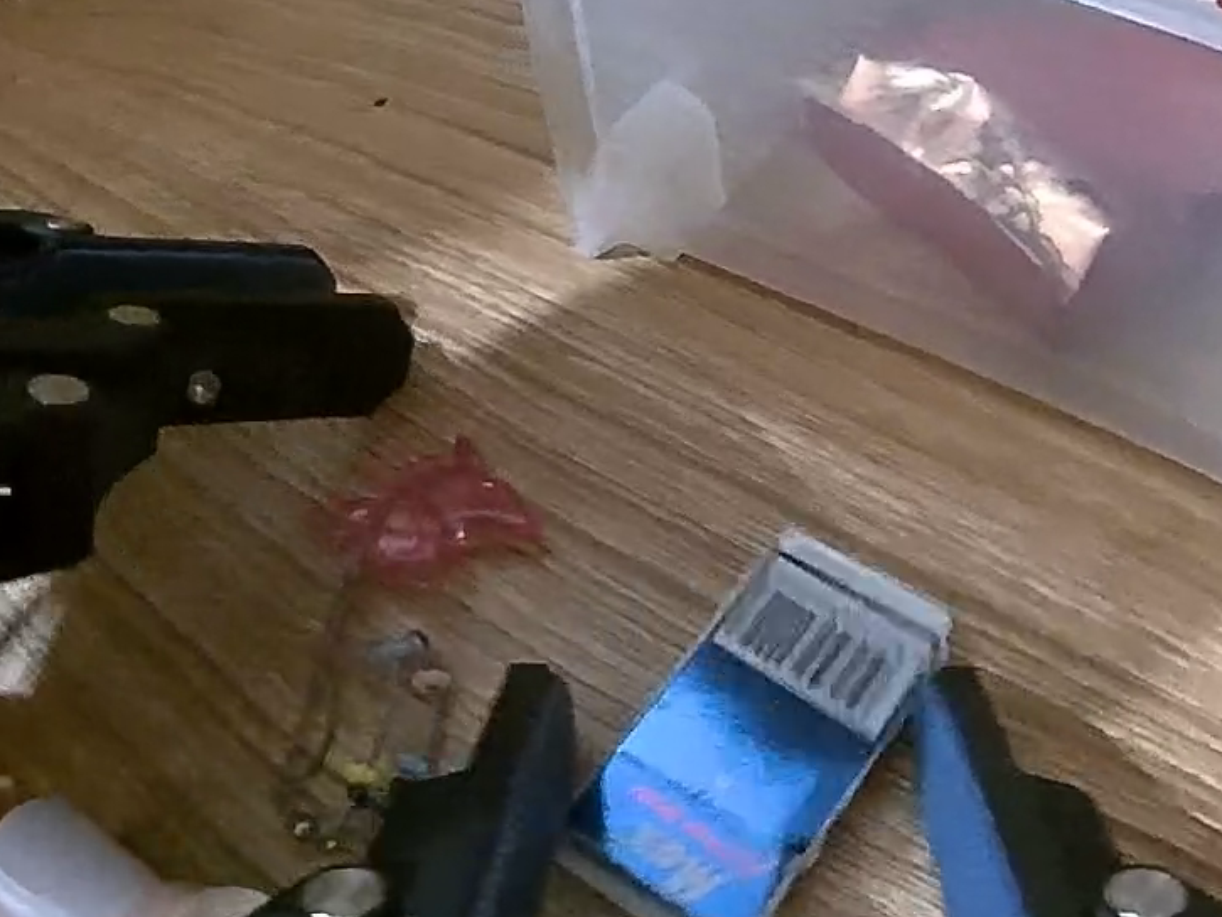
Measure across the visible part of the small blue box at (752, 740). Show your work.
Physical size: about 2.6 cm
Opposite edges: (666, 683), (846, 802)
Apparent size = sqrt((846 - 666)^2 + (802 - 683)^2) = 216 px
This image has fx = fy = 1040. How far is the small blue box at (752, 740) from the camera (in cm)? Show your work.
Distance from the camera = focal length * physical size / apparent size = 1040 * 2.6 / 216 = 12.5 cm
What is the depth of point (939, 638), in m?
0.130
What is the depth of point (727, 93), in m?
0.140
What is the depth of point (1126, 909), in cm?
7.3
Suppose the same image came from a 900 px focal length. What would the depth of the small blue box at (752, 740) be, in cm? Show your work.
Distance from the camera = focal length * physical size / apparent size = 900 * 2.6 / 216 = 10.8 cm
